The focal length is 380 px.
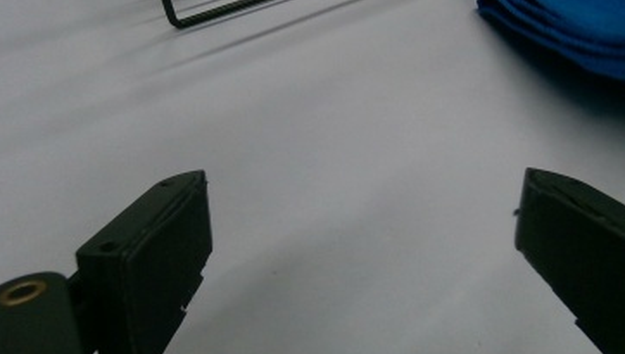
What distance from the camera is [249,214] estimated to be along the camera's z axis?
0.476ft

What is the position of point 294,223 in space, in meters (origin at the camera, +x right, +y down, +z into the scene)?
(-0.007, 0.018, 0.144)

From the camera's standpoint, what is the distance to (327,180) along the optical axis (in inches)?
6.11

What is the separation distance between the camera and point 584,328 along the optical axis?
0.074m

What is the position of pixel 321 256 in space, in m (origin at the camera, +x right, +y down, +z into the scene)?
(0.004, 0.029, 0.138)

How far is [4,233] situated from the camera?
13.6 centimetres

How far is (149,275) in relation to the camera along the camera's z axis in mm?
67

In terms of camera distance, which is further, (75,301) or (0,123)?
(0,123)

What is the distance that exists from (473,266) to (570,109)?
0.359 ft

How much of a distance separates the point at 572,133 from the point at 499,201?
0.061 m

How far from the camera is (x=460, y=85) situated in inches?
7.46

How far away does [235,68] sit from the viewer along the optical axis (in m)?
0.186

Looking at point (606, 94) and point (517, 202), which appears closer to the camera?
point (517, 202)

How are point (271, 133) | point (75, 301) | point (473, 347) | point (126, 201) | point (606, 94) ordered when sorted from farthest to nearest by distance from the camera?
point (606, 94) > point (271, 133) > point (126, 201) > point (473, 347) > point (75, 301)

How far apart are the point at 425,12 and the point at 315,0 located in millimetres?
67

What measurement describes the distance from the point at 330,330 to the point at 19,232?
0.115 meters

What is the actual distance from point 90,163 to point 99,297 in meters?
0.108

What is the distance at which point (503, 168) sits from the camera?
16.4 cm

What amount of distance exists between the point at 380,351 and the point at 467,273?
0.142 feet

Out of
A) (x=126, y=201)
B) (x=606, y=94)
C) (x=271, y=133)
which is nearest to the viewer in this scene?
(x=126, y=201)

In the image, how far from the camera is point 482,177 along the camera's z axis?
16.0 centimetres

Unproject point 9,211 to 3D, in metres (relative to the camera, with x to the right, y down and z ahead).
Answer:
(-0.111, 0.013, 0.140)

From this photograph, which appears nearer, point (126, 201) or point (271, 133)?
point (126, 201)
